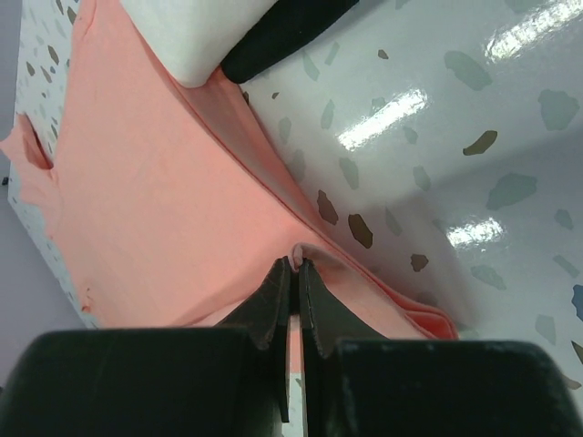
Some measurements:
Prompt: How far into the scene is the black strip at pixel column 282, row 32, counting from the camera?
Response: about 0.148 m

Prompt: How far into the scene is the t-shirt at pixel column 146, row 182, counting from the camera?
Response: about 0.319 m

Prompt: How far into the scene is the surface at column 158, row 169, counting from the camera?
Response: about 0.296 m

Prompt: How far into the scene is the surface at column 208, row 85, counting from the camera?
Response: about 0.198 m

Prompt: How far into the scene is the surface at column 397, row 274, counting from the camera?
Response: about 0.190 m

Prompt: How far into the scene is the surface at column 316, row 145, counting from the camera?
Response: about 0.188 m

